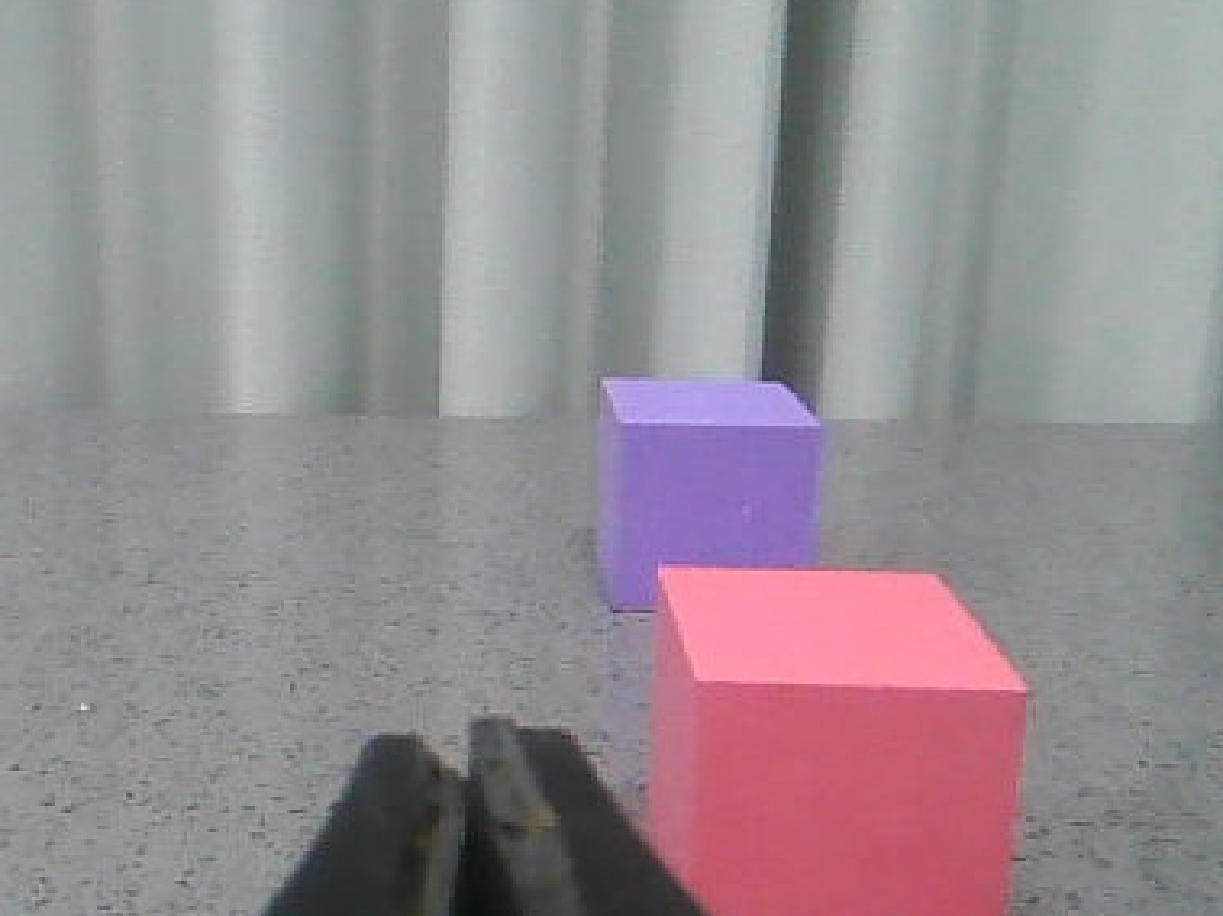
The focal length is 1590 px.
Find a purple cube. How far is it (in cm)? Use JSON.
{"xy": [711, 466], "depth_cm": 47.2}
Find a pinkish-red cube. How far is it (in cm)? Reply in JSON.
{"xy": [834, 707], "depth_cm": 29.0}
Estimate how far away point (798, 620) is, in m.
0.317
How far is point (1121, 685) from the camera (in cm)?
44.3
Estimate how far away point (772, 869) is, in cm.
30.0
